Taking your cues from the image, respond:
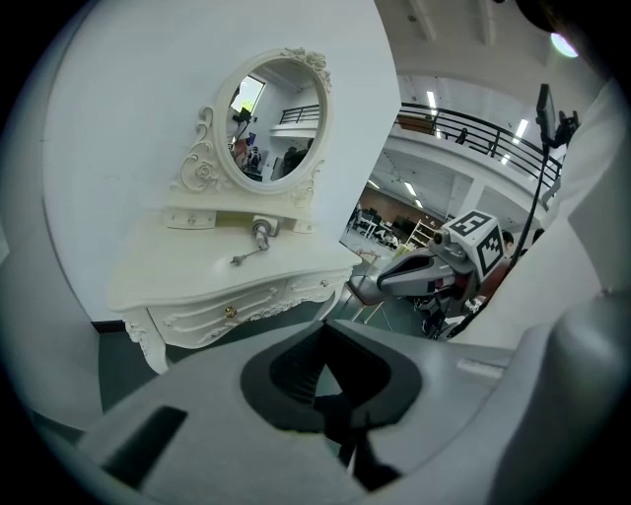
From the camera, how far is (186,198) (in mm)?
408

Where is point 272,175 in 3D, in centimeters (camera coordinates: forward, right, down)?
(64.9, -21.9, -36.4)

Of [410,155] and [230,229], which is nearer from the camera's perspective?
[230,229]

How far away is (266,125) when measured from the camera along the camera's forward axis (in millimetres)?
498

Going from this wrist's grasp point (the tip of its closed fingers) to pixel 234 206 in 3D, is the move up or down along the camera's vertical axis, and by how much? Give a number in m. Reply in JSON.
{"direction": "up", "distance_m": 0.225}

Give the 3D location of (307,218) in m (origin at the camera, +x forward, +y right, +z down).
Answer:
(0.782, -0.061, -0.176)

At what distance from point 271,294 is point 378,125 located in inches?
50.37

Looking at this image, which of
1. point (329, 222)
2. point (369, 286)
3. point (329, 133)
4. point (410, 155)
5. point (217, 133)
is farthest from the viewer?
point (410, 155)

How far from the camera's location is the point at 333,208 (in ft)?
3.541

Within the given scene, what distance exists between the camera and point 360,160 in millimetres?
968

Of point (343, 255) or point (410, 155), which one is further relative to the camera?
point (410, 155)

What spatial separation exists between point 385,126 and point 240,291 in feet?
4.642

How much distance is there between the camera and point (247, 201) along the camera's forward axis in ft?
2.057

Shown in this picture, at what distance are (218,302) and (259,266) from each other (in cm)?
15.6

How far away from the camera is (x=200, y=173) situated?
1.395 ft

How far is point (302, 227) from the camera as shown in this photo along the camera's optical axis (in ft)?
2.609

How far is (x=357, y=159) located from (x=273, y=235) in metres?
0.811

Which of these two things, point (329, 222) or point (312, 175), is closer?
point (312, 175)

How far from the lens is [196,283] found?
0.280 meters

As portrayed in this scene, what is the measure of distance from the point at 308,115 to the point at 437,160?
8.366 ft

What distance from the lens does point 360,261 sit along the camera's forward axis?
81.3 centimetres

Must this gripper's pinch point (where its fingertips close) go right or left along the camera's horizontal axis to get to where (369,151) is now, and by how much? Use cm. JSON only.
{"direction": "right", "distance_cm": 37.4}

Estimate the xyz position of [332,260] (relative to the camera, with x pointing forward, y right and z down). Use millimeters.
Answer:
(672, 65, 44)

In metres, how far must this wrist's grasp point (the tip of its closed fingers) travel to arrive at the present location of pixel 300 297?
0.539

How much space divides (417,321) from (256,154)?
110.21 inches

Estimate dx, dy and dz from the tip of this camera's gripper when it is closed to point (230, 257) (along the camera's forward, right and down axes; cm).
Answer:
(29.5, -27.1, -3.3)

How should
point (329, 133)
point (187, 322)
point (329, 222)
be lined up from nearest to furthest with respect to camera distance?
1. point (187, 322)
2. point (329, 133)
3. point (329, 222)
